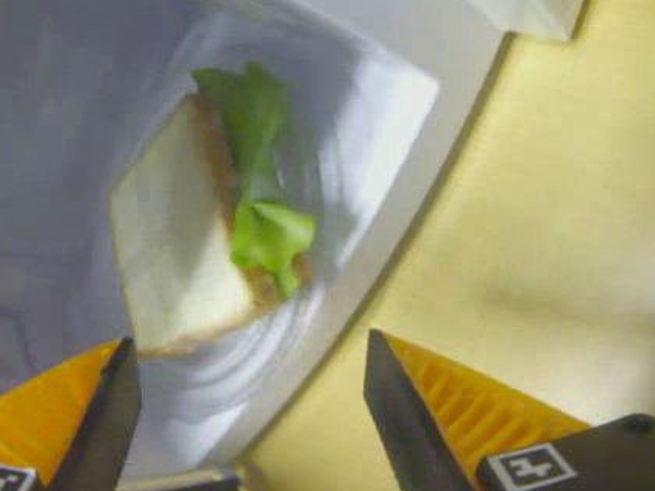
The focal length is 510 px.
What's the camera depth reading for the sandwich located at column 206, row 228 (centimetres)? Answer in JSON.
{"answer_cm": 22.3}
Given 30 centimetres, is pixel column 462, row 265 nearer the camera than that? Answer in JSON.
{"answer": true}
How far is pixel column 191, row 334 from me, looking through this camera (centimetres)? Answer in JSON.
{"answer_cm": 22.9}
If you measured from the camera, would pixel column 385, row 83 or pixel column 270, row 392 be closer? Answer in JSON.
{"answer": "pixel column 385, row 83"}
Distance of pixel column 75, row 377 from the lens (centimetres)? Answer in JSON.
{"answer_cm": 11.7}
